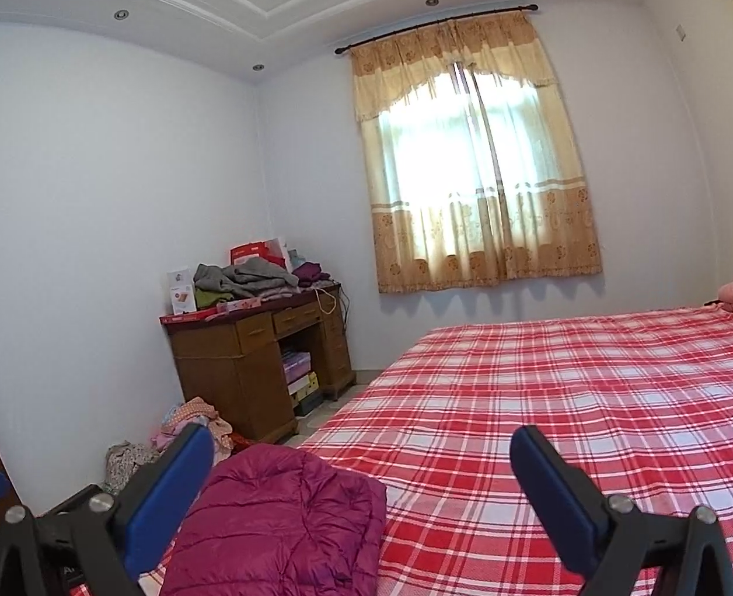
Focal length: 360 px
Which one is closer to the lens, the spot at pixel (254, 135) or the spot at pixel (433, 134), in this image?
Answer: The spot at pixel (433, 134).
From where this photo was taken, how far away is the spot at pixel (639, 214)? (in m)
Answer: 1.7 m.
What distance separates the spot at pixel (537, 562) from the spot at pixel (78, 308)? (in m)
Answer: 2.0 m.
